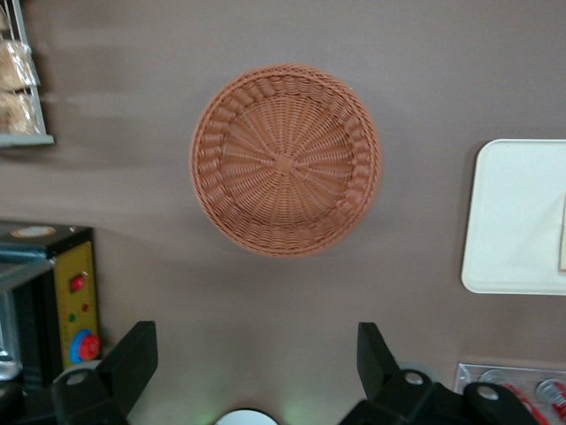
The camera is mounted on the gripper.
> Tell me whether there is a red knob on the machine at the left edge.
Yes, there's a red knob.
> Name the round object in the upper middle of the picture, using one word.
Basket
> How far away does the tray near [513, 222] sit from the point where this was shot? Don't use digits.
fifty-eight centimetres
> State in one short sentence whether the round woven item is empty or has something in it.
It is empty.
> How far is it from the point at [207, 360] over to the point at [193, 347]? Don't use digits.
four centimetres
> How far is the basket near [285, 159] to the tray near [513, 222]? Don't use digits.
forty centimetres
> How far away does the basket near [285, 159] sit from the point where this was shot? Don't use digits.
fifty-seven centimetres
